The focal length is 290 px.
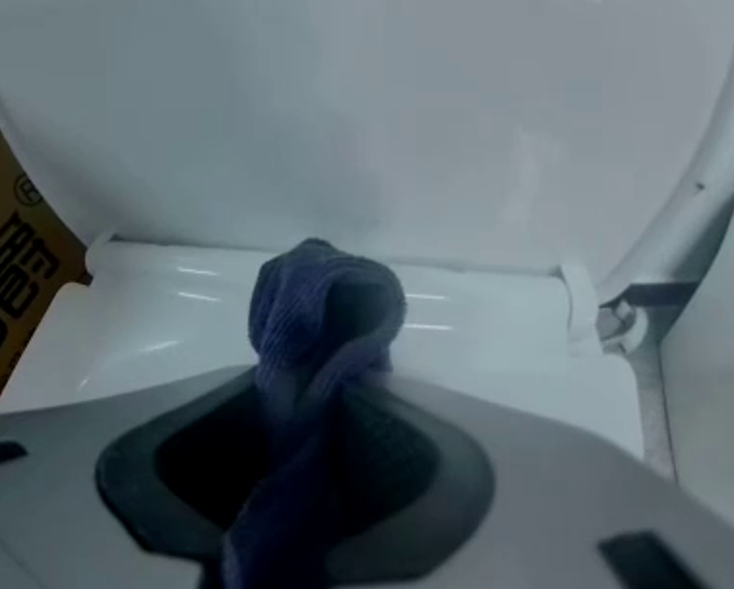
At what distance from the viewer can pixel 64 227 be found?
0.691 feet

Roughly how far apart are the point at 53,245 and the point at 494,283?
40.2 cm

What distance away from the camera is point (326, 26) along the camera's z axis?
75 mm

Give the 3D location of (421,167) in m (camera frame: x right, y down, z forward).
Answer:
(0.025, -0.054, 0.121)

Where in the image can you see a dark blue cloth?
(322,309)

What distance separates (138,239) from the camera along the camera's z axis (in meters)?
0.167

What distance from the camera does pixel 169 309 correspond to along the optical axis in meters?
0.155

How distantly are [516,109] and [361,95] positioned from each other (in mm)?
61

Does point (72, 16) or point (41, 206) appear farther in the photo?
point (41, 206)

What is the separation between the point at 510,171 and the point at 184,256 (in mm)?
185

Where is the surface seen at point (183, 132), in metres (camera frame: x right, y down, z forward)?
(-0.086, -0.075, 0.106)

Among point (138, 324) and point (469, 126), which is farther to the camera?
point (138, 324)

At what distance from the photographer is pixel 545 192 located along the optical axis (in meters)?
0.128

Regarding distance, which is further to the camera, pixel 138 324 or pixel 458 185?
pixel 138 324

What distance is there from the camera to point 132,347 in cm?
14.7

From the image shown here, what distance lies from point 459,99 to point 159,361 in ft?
0.660

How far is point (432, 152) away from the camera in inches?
4.51

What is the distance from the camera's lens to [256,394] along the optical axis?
93 mm
